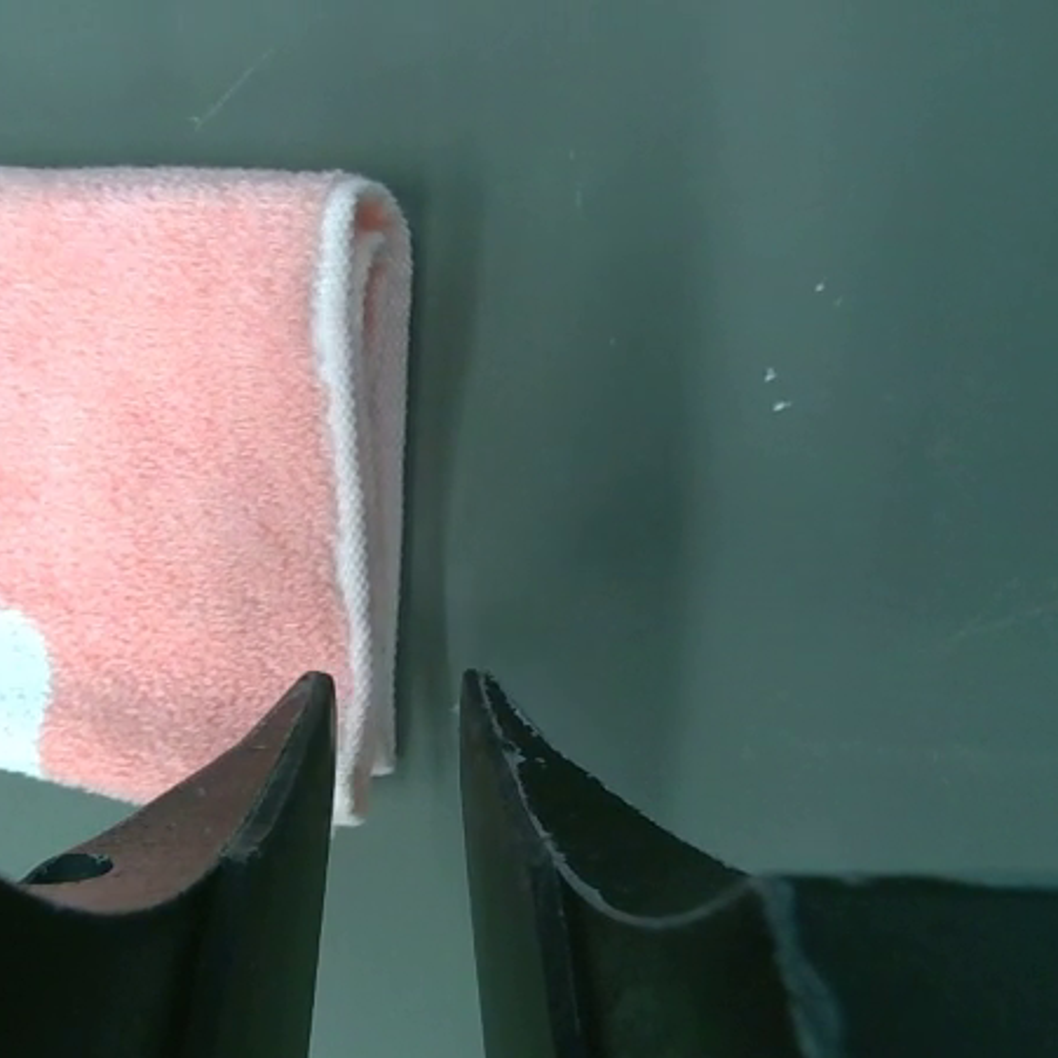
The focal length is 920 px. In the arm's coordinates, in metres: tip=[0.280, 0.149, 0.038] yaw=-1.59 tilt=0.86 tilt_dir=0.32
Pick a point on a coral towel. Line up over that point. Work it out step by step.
Coral towel: at (36, 446)
Going straight down, the gripper lands at: (446, 664)
Offset right in the image: about -0.076 m
Offset up in the image: about 0.041 m
Image right, in the arm's axes = (cos(yaw), sin(yaw)) = (cos(-1.59), sin(-1.59)) = (-0.019, -1.000)
Image up, in the arm's axes = (-sin(yaw), cos(yaw)) = (1.000, -0.019)
Move = offset right * image right + offset up * image up = -0.076 * (-0.019, -1.000) + 0.041 * (1.000, -0.019) = (0.042, 0.075) m
Target = tip + move = (0.280, 0.149) + (0.042, 0.075) = (0.322, 0.224) m
Length of the move = sqrt(0.042^2 + 0.075^2) = 0.086 m
Lined up to begin with (within 0.02 m)? 0.086 >= 0.02, so no
